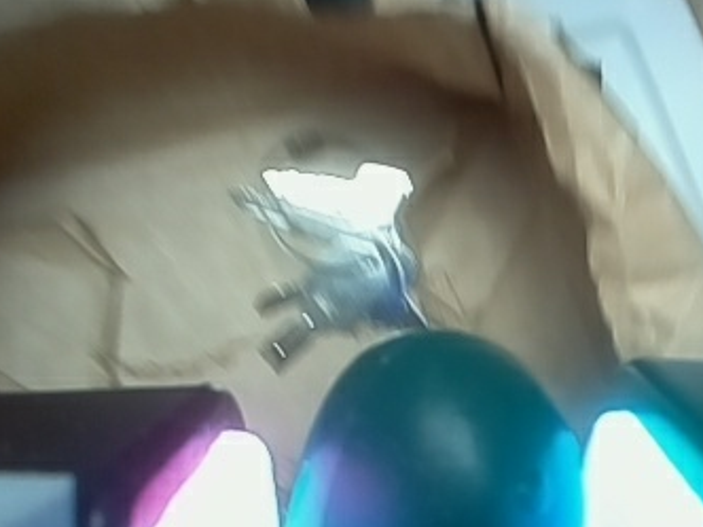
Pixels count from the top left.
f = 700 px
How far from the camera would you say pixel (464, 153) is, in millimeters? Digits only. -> 241
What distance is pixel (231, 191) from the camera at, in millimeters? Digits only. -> 241
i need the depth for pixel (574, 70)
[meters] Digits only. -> 0.132
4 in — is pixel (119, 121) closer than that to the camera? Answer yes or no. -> No.
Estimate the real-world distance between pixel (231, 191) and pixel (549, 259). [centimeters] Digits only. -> 11.1
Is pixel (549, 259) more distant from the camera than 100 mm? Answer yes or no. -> Yes.
